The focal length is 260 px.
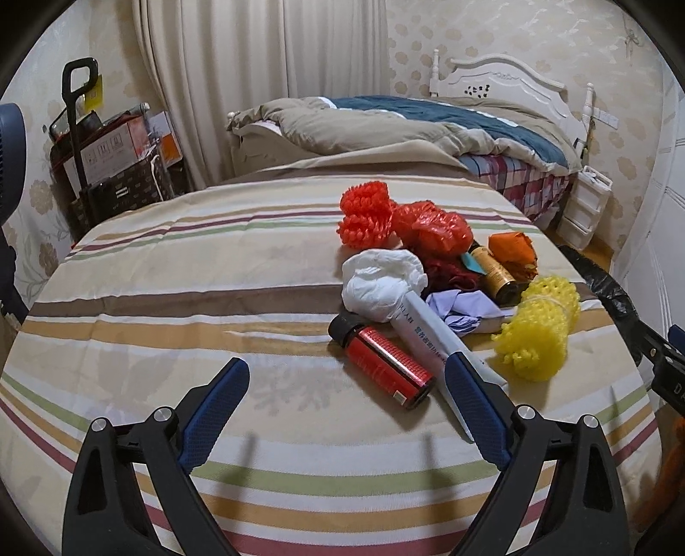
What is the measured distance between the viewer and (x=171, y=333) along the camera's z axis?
0.563ft

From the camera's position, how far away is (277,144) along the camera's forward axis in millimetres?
777

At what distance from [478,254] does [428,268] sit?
0.06 metres

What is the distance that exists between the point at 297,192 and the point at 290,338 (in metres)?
0.23

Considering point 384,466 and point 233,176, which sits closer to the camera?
point 384,466

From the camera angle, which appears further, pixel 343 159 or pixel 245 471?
pixel 343 159

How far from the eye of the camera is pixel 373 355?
0.468 feet

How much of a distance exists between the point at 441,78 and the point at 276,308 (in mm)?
2815

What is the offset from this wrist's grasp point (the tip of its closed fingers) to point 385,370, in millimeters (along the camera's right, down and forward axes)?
(23, 10, 5)

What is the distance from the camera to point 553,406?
120 mm

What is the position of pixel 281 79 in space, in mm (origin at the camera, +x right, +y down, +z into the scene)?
(-454, -1502, 1413)

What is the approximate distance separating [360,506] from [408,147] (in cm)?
44.4

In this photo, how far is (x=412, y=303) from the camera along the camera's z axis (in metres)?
0.14

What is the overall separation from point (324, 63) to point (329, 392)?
232.7cm

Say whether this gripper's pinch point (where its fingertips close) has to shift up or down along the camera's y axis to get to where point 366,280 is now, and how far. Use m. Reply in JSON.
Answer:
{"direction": "up", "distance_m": 0.039}

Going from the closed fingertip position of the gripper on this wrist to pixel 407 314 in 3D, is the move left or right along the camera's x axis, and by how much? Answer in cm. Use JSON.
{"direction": "right", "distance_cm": 3.7}

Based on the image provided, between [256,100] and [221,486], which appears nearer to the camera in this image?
[221,486]

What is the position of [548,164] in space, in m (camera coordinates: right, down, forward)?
(0.898, -0.537, 0.794)

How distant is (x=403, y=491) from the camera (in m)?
0.10

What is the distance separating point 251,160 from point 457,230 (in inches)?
55.24

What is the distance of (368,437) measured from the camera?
0.406 ft

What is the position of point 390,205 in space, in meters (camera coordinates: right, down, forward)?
(0.041, -0.072, 0.221)

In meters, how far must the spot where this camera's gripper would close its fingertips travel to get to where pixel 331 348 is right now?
0.04

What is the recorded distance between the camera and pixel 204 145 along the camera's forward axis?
145.2 centimetres

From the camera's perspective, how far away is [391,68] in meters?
1.87

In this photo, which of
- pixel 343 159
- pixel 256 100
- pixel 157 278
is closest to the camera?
pixel 157 278

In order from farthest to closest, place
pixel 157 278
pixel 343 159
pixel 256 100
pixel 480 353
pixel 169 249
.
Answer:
pixel 256 100 → pixel 343 159 → pixel 169 249 → pixel 157 278 → pixel 480 353
